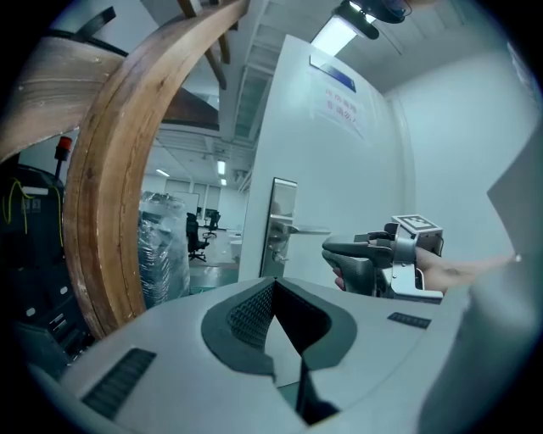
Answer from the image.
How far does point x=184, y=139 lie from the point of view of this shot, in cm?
Roughly 215.7 centimetres.
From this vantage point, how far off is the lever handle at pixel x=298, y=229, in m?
I'd say 0.277 metres.
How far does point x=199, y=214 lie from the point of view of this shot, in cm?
The depth is 368.0 centimetres.
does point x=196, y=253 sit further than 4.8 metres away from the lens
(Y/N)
N
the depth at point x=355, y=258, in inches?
7.0 inches from the camera.
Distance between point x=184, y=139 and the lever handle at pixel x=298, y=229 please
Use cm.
approx 316.6 centimetres
